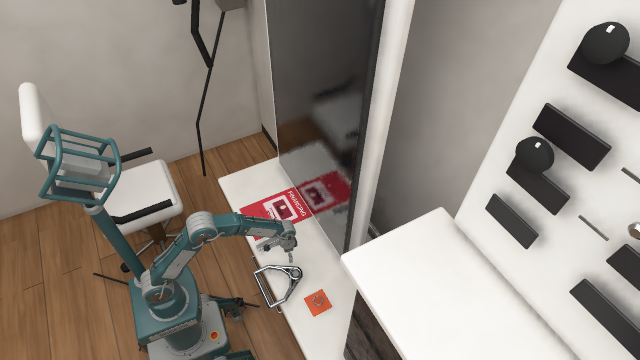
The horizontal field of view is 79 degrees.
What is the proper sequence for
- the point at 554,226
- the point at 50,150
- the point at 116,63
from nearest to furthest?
the point at 554,226 < the point at 50,150 < the point at 116,63

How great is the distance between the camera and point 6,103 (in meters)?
2.398

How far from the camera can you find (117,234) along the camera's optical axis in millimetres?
1447

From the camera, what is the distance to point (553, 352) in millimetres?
895

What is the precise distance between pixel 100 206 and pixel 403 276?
102.7 cm

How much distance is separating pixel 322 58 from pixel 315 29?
8.6cm

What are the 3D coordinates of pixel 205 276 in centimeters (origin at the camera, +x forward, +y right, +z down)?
(265.9, -78.5, 66.1)

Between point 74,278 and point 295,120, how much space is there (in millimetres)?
2068

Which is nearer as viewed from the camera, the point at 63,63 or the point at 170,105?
the point at 63,63

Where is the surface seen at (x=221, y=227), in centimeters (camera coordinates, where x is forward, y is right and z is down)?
(138.9, -35.3, 17.0)

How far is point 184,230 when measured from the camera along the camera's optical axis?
139.3 cm

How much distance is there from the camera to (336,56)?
3.655 ft

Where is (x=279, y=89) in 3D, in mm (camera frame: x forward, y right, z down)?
(1671, -174, -390)

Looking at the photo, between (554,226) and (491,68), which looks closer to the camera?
(554,226)

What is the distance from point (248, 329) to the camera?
95.78 inches

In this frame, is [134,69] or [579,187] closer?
[579,187]

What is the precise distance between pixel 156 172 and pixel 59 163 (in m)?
1.438

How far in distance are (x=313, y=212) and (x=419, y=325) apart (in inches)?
39.84

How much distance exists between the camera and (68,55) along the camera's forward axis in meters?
2.384

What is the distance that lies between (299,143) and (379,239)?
2.425ft

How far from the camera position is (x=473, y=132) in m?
1.223

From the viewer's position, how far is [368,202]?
1362mm

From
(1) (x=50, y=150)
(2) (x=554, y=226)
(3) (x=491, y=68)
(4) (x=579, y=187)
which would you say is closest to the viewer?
(4) (x=579, y=187)
